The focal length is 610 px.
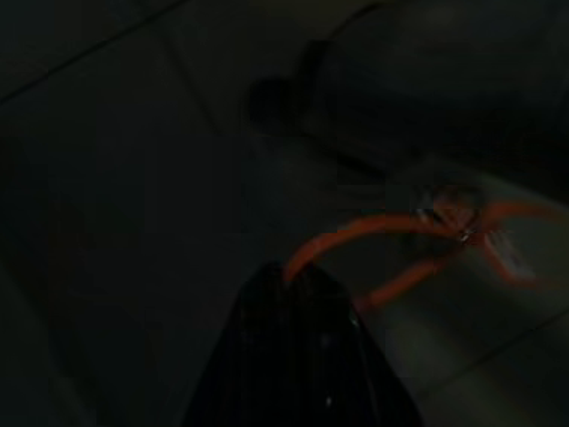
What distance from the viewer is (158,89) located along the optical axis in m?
0.648

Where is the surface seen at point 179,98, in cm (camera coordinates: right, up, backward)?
(-11.5, 12.7, -65.4)

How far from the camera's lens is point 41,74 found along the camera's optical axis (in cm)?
62.0

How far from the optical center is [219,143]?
66.8 centimetres

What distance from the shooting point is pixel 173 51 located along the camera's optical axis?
64.6 centimetres

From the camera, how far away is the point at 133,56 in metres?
0.638

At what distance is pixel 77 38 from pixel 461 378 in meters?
0.618

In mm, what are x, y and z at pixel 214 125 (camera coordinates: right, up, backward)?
(-78, 98, -665)

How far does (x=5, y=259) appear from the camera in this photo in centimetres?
63.1

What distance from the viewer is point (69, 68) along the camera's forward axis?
2.053 ft

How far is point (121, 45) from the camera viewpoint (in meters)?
0.634

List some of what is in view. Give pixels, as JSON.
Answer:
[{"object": "orange cord", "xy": [362, 224]}]
